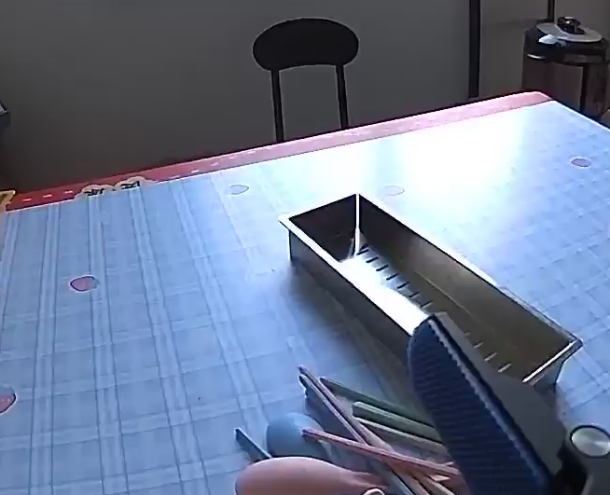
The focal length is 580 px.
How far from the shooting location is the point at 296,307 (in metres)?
0.501

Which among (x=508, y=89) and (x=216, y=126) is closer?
(x=216, y=126)

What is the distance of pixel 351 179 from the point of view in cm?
69.0

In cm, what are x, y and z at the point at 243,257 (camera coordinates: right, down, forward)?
(-6.0, 1.0, 56.5)

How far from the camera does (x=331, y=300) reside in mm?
506

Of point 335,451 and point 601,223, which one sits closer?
point 335,451

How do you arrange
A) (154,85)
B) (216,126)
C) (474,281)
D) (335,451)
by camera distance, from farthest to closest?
(216,126), (154,85), (474,281), (335,451)

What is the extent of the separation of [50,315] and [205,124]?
3.419ft

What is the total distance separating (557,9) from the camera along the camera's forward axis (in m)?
1.713

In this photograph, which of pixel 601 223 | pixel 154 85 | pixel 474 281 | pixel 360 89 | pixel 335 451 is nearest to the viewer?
pixel 335 451

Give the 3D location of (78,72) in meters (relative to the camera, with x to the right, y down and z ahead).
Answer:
(-0.544, -0.424, 1.273)

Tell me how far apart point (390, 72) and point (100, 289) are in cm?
129.0

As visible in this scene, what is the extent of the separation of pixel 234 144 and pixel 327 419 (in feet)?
3.948

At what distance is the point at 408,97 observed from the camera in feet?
5.472

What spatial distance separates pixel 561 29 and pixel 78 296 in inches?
58.60

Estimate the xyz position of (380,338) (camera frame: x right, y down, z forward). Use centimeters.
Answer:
(6.2, 7.4, 46.1)

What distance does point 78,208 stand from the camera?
0.653m

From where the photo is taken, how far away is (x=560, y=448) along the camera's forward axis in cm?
7.7

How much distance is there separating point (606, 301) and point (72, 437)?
45.8 centimetres

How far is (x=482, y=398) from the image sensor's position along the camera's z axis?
8.9cm

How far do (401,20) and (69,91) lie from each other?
93.5 cm

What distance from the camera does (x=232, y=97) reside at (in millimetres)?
1449

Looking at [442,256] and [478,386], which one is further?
[442,256]
